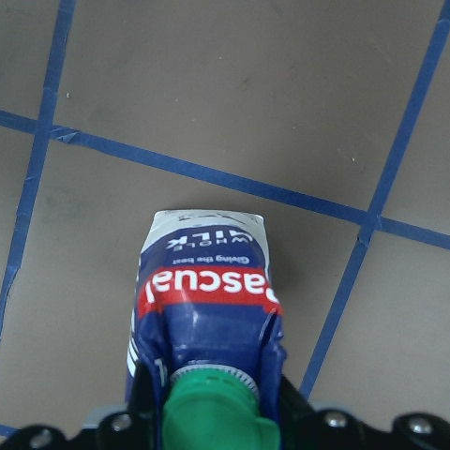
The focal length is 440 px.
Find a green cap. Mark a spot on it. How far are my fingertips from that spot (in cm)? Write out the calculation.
Where the fingertips would meet: pixel (205, 383), depth ≈ 16.0 cm
Green cap: pixel (210, 408), depth ≈ 12.5 cm
Forward = object depth - fingertip depth = 12.5 - 16.0 = -3.5 cm
Right of the fingertips ≈ -0.1 cm
Down from the fingertips ≈ -0.5 cm
Total distance = √(forward² + right² + down²) = √((-3.5)² + (-0.1)² + (-0.5)²) = 3.5 cm
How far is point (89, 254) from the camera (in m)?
0.310
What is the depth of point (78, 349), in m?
0.326
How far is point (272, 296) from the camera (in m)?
0.147
